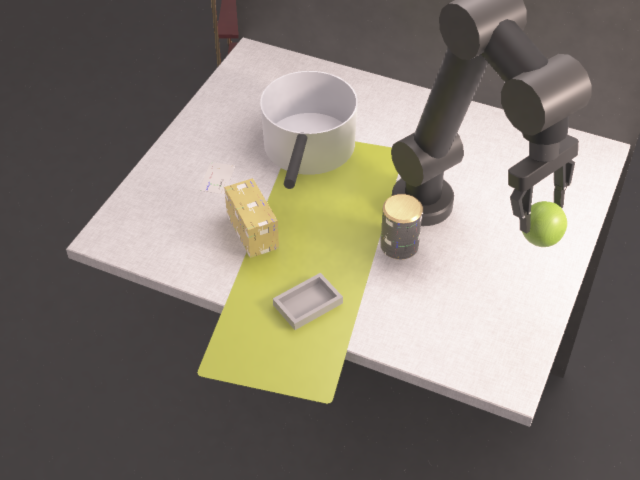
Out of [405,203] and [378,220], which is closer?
[405,203]

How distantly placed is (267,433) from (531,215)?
121.7 centimetres

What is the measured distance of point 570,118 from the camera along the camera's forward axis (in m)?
2.15

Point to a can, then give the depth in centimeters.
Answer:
(401, 226), 184.0 centimeters

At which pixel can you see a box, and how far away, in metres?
(251, 217), 1.879 metres

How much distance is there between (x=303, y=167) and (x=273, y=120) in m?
0.16

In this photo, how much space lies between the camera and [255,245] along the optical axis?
1.90 m

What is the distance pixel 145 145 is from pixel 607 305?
1601 mm

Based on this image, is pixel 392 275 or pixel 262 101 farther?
pixel 262 101

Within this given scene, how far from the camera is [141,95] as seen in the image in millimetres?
3592

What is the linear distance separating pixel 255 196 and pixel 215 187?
6.28 inches

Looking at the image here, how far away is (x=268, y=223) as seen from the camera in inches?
73.60

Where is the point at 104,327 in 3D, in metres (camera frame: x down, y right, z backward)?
(0.253, -0.622, -2.889)

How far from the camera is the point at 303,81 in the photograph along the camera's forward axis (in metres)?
2.13

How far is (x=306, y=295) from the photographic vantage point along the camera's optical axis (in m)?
1.85

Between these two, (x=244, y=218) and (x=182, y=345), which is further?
(x=182, y=345)

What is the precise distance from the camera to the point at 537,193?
2.03 m

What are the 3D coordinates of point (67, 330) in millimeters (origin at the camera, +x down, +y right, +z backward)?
(261, -727, -2882)

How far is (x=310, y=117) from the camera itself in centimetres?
218.7
